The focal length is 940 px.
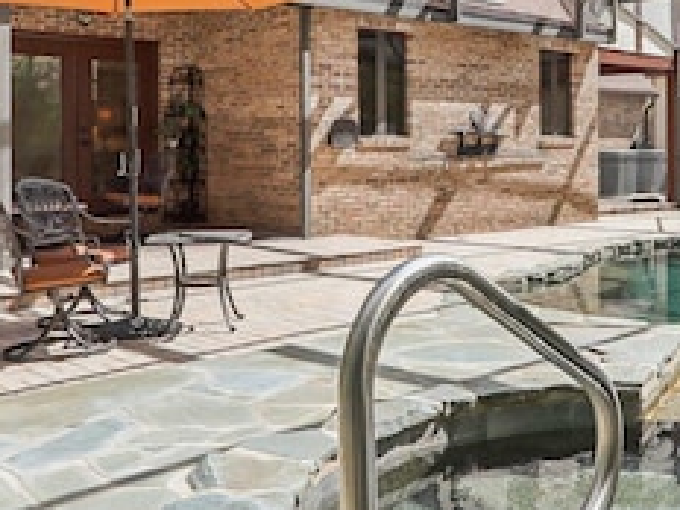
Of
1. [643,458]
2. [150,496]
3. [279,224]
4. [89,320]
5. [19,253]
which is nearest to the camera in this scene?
[150,496]

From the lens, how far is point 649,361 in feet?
14.8

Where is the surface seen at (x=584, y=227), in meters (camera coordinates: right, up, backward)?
(3.15, 0.36, -11.76)

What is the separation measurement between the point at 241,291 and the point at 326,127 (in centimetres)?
315

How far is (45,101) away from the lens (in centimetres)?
1046

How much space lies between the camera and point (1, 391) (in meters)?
4.48

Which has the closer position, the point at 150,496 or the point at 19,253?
the point at 150,496

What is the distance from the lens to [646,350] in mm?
4777

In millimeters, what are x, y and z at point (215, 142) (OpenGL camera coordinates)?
(-1318, 1262, -10612)

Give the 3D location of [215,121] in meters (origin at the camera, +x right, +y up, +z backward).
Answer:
(-1.33, 1.49, -10.65)

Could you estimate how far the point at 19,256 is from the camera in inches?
202

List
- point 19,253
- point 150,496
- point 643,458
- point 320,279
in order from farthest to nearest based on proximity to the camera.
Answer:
point 320,279
point 19,253
point 643,458
point 150,496

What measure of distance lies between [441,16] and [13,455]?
7967mm

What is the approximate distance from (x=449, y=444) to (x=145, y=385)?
1.40 m

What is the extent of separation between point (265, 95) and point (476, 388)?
632cm

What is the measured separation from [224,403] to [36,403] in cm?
79

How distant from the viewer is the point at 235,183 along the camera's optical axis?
1033 centimetres

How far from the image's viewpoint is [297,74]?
946 cm

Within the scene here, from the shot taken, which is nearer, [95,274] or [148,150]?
[95,274]

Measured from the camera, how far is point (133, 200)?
17.4 ft

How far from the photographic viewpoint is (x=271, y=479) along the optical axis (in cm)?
317

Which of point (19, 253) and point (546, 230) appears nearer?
point (19, 253)

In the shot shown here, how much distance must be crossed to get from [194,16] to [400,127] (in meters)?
2.65
